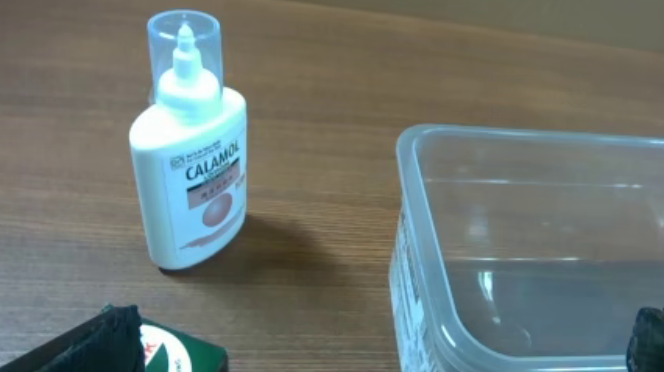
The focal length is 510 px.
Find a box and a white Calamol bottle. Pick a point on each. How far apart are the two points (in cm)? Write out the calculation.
Box: at (569, 229), depth ≈ 30.0 cm
White Calamol bottle: at (189, 131), depth ≈ 22.9 cm
Gap in the image plane ≈ 20.5 cm
Depth gap = 30.0 - 22.9 = 7.1 cm
Distance = √(gap in the image plane² + depth gap²) = √(20.5² + 7.1²) = 21.7 cm
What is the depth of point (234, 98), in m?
0.250
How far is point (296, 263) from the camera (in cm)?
29.7
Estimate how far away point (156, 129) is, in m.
0.225
